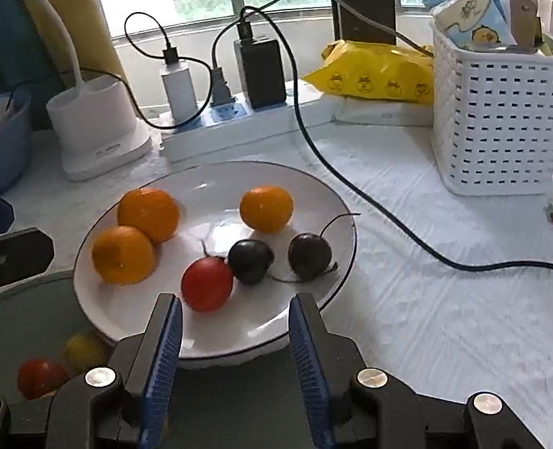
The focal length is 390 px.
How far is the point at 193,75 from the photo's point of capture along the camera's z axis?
363mm

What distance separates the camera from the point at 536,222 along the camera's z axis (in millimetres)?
244

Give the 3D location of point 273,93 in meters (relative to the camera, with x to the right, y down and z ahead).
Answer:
(-0.002, -0.127, 0.368)

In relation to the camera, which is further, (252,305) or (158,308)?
(252,305)

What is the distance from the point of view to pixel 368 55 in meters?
0.347

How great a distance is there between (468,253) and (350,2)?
0.307m

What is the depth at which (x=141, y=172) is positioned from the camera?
36.4cm

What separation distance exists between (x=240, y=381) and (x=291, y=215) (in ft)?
0.397

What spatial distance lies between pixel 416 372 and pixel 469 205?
5.64 inches

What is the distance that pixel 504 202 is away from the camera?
26.5cm

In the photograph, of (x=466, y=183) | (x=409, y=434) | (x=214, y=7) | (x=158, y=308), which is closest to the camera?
(x=409, y=434)

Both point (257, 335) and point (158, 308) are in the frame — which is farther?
point (257, 335)

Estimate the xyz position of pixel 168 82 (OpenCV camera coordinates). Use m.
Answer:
(-0.101, -0.134, 0.343)

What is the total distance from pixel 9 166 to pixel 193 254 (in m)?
0.256

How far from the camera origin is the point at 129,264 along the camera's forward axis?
0.740ft

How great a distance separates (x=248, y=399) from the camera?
185 mm

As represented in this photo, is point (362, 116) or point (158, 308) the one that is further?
point (362, 116)

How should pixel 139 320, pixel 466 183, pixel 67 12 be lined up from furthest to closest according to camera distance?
pixel 67 12, pixel 466 183, pixel 139 320

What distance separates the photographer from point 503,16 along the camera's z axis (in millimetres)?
212

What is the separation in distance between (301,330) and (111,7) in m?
2.126

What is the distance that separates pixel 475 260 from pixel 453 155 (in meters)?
0.083

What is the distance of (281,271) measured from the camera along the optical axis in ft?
0.787

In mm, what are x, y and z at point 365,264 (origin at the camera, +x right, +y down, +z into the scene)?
(57, 26, 245)
